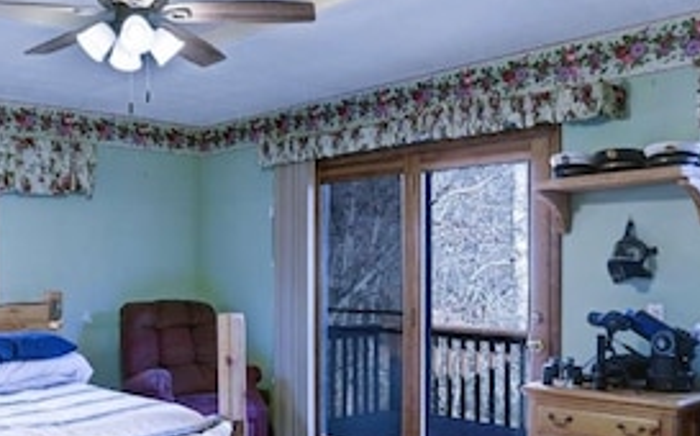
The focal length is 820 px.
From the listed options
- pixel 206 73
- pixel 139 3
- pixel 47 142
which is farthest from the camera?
pixel 47 142

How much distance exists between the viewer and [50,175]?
209 inches

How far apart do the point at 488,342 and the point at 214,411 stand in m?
1.71

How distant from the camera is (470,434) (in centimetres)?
516

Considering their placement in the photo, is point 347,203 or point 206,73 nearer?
point 206,73

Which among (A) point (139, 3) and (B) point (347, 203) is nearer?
(A) point (139, 3)

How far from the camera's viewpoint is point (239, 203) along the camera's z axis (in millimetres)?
5976

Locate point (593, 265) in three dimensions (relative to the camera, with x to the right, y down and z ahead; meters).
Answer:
(1.15, 0.24, 4.09)

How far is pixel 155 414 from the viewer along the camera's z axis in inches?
144

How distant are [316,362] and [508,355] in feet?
4.01

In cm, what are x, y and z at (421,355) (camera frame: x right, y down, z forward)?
(41, 81, 482)

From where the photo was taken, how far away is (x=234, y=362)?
12.1ft

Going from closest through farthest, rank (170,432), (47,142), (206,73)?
(170,432), (206,73), (47,142)

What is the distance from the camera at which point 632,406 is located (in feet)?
11.1

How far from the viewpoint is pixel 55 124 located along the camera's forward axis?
541 cm

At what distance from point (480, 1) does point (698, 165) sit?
1.12 meters

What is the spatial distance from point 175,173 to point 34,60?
6.78 ft

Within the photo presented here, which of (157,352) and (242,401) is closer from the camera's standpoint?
(242,401)

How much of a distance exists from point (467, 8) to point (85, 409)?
2506mm

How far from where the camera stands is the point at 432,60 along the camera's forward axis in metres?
4.41

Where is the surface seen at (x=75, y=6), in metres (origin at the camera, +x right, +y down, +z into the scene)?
(-1.05, -0.80, 3.11)

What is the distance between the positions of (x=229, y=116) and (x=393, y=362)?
209 cm

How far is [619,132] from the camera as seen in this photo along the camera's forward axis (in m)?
4.03
